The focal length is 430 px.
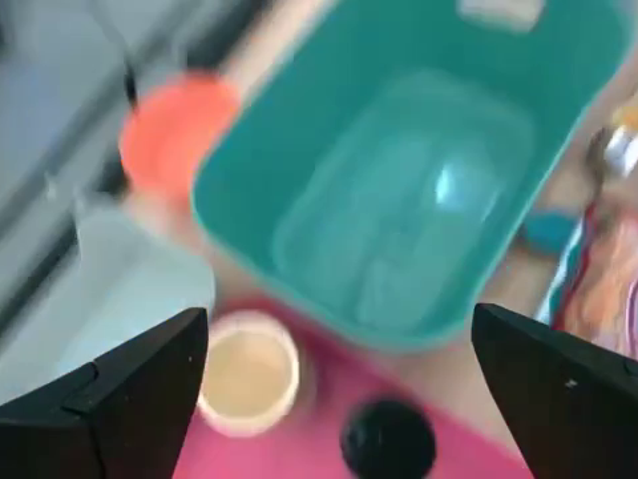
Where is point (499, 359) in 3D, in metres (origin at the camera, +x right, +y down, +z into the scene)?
(0.039, 0.026, 0.095)

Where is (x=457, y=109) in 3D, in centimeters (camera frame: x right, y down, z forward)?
(12.5, -11.7, 39.6)

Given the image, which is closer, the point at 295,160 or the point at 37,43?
the point at 295,160

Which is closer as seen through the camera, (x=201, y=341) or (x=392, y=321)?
(x=201, y=341)

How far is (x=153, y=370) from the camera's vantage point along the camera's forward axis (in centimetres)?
7.5

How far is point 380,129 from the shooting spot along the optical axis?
40.0 centimetres

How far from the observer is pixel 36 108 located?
1590 millimetres

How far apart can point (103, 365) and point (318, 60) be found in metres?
0.30

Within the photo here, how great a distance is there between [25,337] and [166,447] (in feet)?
1.05

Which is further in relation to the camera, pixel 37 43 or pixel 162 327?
pixel 37 43

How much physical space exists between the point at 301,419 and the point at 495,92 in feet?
1.04

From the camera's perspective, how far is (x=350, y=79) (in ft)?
1.21

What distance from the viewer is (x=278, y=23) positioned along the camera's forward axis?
0.47 metres

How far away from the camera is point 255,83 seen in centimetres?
44.6

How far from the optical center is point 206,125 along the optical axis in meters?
0.42

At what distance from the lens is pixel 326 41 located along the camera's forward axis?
1.049 feet

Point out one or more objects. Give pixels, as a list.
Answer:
- black-capped jar [386,435]

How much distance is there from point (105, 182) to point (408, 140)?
29.0cm
